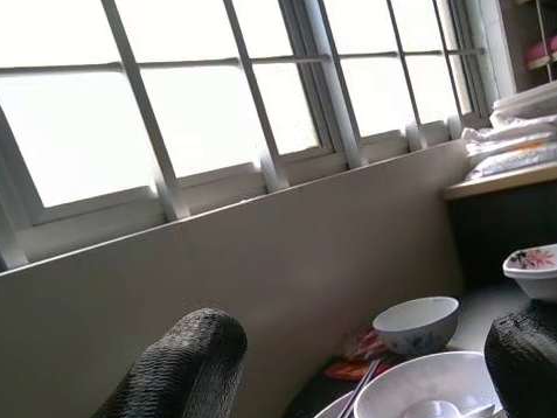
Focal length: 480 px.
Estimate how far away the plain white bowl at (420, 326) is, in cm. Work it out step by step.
True span ≈ 9.6 cm
Endpoints: (378, 333), (457, 320)
Span in the image = √((457 - 378)² + (333 - 320)²) = 80 px
Depth = focal length × true span / span in the image = 480 × 9.6 / 80 = 57.6 cm
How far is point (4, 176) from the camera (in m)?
0.50
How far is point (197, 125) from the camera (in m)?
0.68
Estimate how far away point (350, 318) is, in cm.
73.5
